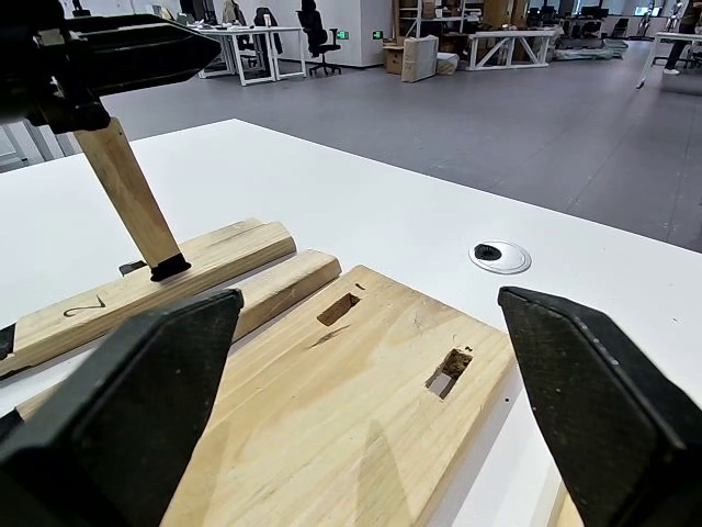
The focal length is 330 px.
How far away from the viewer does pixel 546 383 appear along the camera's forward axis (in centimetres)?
7.4

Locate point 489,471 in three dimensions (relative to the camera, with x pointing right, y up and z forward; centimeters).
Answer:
(6.5, -9.9, 17.3)

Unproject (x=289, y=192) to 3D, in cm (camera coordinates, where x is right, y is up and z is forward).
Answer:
(-10.1, 11.9, 45.6)

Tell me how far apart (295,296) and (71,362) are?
161 mm

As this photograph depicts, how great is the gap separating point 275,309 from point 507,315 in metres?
0.20

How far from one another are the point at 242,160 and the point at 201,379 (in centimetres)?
55.0

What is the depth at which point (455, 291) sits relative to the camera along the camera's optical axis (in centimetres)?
28.4

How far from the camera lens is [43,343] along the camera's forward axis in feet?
0.73

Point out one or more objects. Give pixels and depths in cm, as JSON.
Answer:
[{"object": "short wooden crossbar", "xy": [133, 198], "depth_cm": 23.5}]

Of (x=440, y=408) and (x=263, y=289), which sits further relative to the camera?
(x=263, y=289)

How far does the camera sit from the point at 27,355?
0.22m

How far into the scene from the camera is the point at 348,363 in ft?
0.65

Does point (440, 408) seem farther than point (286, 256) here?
No

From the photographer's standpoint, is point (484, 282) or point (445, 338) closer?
point (445, 338)

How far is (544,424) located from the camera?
0.247 feet

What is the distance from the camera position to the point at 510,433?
188mm

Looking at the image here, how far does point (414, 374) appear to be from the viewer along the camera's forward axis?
7.47 inches

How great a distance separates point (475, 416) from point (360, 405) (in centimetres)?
5.9
